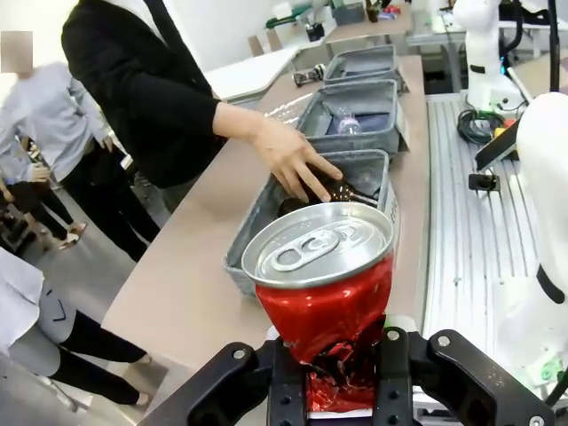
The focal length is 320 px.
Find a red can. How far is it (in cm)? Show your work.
Location: (318, 264)
Opposite edges: (264, 307), (392, 240)
Apparent size = √((392 - 264)² + (307 - 240)²) = 144 px
Physical size ≈ 4.4 cm
Distance from the camera = focal length · physical size / apparent size = 320 · 4.4 / 144 = 9.8 cm
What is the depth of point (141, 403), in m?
1.340
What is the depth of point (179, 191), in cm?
103.7
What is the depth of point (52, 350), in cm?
95.2
